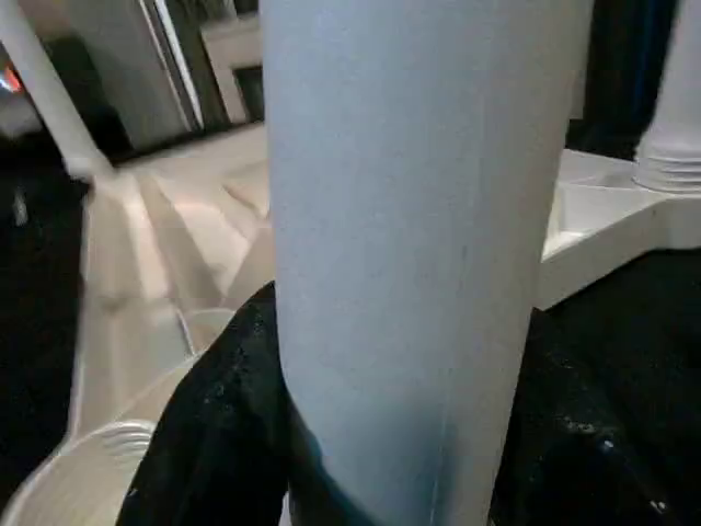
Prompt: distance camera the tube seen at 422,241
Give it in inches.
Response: About 2.4 inches.

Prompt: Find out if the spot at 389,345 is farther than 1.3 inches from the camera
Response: yep

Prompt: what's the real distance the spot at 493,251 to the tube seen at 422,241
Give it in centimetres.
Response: They're about 1.1 centimetres apart.

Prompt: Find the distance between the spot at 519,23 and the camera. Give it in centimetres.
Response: Somewhere near 5.1 centimetres.

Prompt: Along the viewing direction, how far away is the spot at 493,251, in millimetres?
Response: 62 millimetres or so.

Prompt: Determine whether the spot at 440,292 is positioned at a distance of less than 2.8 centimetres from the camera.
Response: nope

